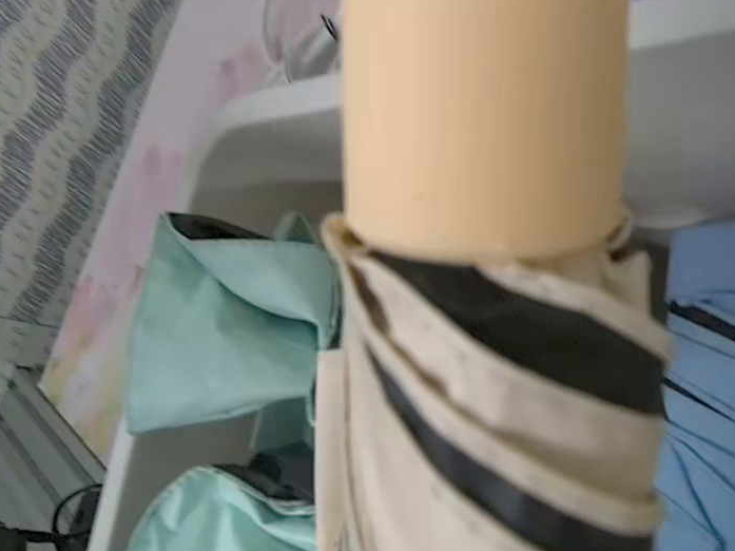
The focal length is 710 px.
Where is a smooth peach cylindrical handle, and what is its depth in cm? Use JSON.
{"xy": [482, 41], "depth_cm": 5.5}
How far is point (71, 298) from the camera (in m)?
0.626
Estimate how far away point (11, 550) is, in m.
0.374
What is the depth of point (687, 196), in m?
0.225
